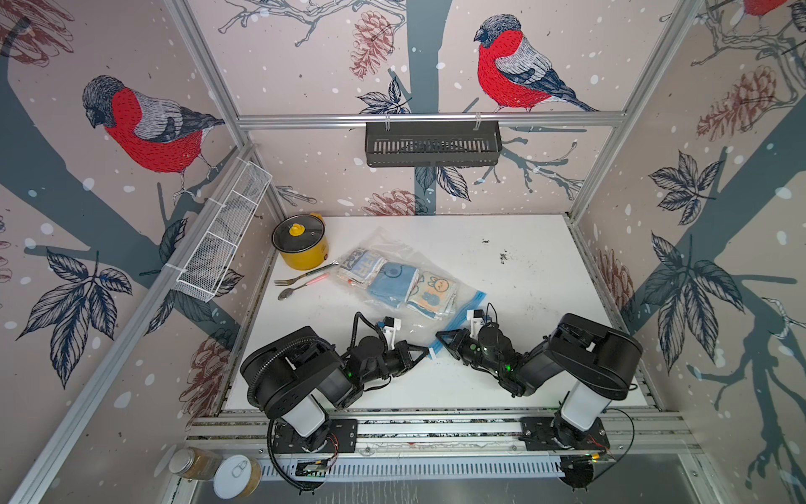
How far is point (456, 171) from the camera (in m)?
1.134
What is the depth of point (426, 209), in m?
1.259
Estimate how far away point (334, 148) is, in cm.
103.5
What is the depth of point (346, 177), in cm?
113.0
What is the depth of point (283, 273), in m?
1.057
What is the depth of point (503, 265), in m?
1.083
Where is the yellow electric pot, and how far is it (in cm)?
(300, 239), 109.0 cm
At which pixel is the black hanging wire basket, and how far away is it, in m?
(389, 144), 0.950 m
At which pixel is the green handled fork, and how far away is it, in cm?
(278, 281), 103.4 cm
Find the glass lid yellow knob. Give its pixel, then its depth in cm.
(292, 233), 100.4 cm
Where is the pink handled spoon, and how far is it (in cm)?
(285, 293), 101.4 cm
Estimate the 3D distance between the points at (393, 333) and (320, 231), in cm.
44.1
